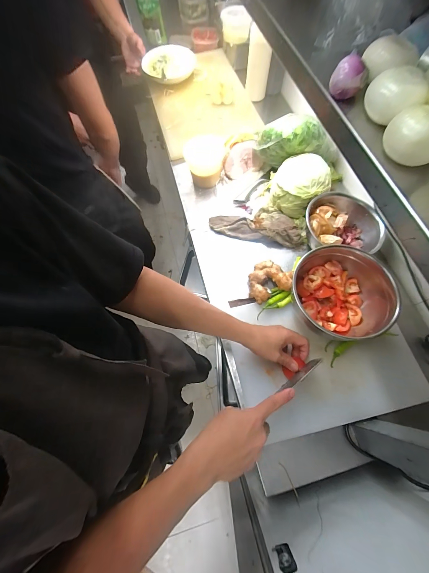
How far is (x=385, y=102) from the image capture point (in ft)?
0.987

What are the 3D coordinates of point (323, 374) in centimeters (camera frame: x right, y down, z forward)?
(24.2, 19.5, 54.5)

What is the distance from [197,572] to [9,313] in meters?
1.600

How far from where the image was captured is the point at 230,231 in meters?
0.725

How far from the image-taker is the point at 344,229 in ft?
2.128

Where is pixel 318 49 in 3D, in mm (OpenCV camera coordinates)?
(164, -372, 386)

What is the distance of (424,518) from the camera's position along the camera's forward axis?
15.79 inches

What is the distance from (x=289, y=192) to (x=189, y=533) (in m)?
1.577

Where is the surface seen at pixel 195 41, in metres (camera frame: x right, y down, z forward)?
(-0.088, -1.110, 1.111)

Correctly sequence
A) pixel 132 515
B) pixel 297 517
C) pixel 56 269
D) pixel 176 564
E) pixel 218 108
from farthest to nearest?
pixel 176 564, pixel 218 108, pixel 297 517, pixel 132 515, pixel 56 269

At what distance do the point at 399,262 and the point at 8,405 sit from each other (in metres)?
0.812

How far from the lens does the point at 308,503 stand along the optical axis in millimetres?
535

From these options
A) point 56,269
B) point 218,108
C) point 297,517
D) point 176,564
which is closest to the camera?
point 56,269

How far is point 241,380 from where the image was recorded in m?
0.580

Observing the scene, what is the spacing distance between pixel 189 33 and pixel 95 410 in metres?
1.613

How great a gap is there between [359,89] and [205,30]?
1.260 metres

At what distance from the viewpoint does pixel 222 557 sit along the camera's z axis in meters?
1.132

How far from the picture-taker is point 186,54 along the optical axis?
101.8 cm

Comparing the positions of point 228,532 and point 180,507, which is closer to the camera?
point 180,507

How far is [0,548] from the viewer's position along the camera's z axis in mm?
155

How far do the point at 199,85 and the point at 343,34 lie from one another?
794mm

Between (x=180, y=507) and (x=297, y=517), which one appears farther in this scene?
(x=297, y=517)

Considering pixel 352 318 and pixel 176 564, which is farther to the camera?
pixel 176 564
